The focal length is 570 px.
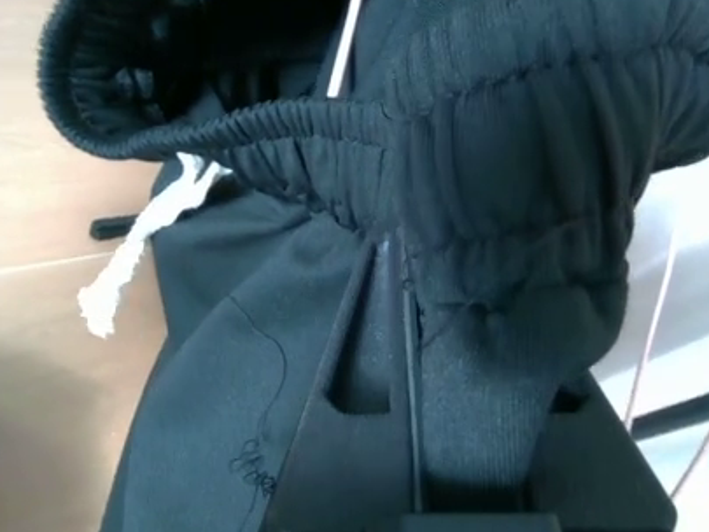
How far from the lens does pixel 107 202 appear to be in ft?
4.341

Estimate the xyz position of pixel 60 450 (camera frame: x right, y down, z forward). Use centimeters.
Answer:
(-54.2, 34.2, 107.7)

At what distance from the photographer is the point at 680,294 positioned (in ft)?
2.250

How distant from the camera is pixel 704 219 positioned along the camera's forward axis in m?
0.657

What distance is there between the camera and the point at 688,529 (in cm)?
73.0

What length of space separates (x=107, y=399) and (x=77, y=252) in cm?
32.4

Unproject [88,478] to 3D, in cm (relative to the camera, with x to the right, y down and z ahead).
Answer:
(-49.2, 39.5, 107.7)

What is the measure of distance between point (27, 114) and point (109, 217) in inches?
11.67

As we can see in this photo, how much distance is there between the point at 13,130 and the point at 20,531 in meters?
0.824

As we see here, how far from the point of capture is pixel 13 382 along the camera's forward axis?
1.086 meters

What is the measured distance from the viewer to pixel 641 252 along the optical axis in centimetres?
74.1

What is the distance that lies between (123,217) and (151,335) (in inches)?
10.96

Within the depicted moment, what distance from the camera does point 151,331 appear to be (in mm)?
1243

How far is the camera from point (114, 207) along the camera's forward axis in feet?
4.354

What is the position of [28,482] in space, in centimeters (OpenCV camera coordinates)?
(-57.6, 38.4, 103.4)

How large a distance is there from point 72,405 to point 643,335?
1020mm

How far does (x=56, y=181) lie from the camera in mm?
1279

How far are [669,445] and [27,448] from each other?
108.2 cm
